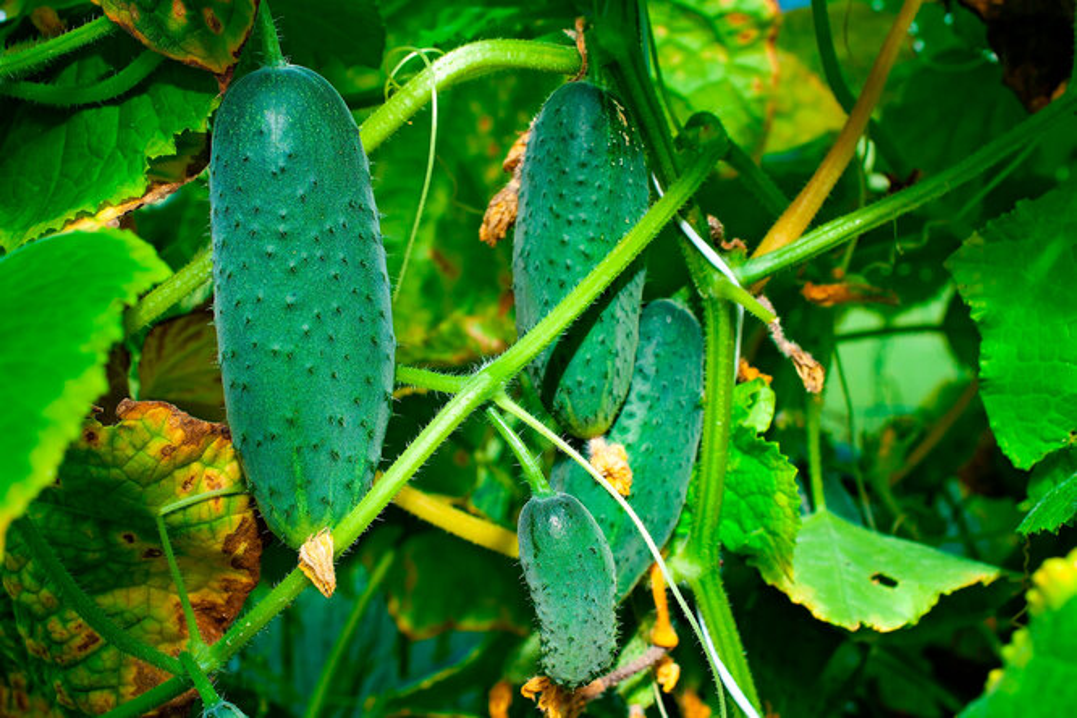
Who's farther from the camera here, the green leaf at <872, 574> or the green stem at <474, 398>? The green leaf
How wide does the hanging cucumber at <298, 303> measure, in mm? 36 millimetres
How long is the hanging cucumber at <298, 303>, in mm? 111 millimetres
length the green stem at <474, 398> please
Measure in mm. 171 millimetres
